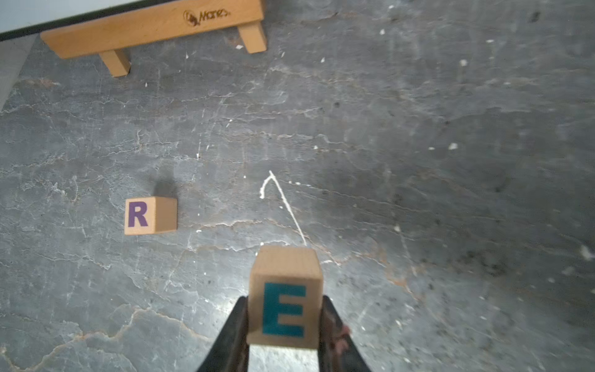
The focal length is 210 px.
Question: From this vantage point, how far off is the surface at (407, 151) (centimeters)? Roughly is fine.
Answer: 18 centimeters

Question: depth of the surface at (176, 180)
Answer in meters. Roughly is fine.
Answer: 0.21 meters

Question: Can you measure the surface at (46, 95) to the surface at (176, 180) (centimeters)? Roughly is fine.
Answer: 20 centimeters

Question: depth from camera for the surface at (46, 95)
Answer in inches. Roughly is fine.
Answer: 10 inches

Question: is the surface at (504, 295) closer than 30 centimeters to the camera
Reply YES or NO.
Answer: YES

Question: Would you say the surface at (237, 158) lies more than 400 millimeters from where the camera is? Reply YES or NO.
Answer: NO

